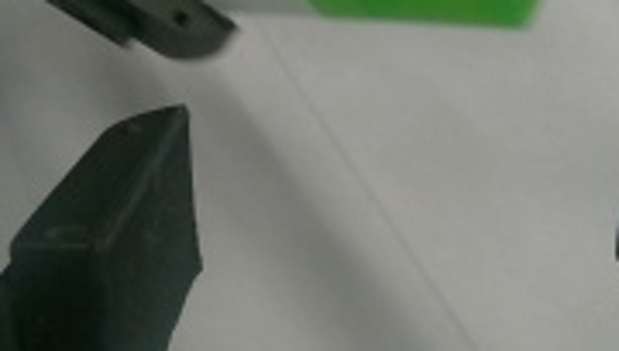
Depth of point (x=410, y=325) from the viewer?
Around 7.9 in.

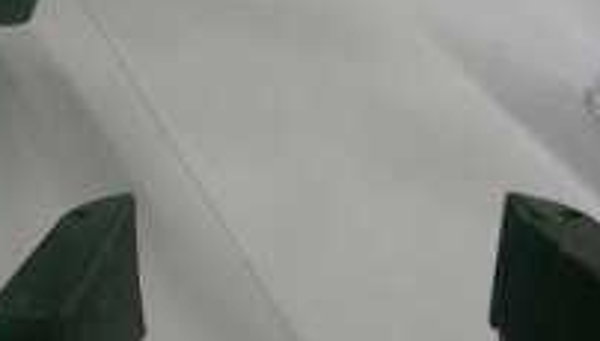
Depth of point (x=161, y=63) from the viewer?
Around 9.6 in.

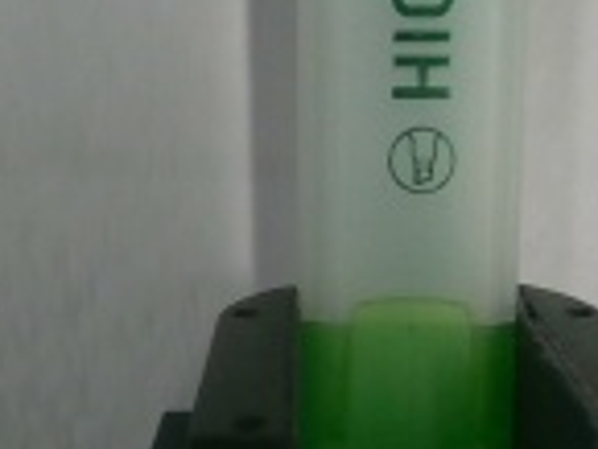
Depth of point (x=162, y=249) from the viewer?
Around 4.5 in.

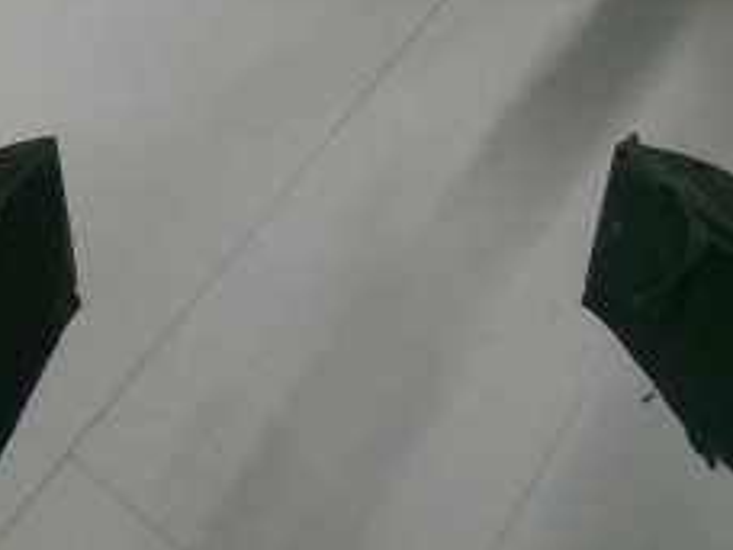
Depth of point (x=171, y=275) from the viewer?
Around 7.2 in.

